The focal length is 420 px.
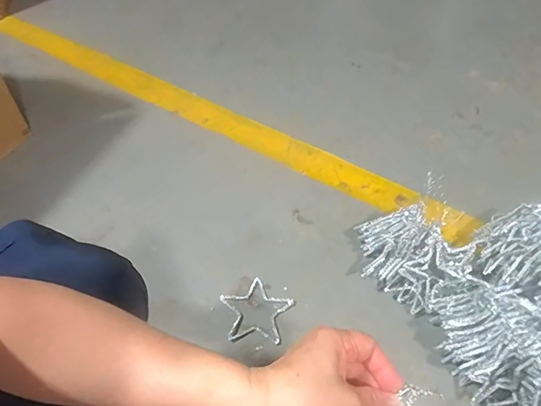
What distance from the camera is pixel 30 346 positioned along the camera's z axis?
0.895ft

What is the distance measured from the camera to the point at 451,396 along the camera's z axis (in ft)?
2.133

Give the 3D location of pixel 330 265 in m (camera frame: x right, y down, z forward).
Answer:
(0.115, 0.119, 0.797)

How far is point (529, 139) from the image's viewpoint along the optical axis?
1.023 meters

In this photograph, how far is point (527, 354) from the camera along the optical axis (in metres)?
0.609

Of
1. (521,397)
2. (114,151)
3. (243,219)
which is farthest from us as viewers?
(114,151)

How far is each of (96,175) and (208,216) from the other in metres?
0.280

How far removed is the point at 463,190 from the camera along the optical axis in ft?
3.065

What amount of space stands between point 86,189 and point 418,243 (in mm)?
687

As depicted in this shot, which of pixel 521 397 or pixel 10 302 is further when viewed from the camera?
pixel 521 397

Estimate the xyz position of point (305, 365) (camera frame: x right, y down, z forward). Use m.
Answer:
(0.026, 0.117, 0.300)

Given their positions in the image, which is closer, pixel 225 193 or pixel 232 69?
pixel 225 193

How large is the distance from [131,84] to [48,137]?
1.141 ft

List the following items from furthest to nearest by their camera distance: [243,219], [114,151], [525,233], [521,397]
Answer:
[114,151] → [243,219] → [525,233] → [521,397]

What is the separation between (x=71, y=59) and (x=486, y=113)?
1.295m

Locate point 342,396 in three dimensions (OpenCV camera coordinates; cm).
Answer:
(5.1, 13.6, 29.3)

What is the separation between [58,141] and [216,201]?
0.442 m

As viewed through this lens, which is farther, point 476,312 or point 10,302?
point 476,312

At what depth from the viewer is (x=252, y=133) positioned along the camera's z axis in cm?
103.4

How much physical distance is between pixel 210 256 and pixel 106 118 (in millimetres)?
508

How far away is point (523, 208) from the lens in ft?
2.466

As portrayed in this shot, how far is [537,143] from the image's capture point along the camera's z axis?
101.5cm

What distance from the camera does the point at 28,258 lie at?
0.375 meters
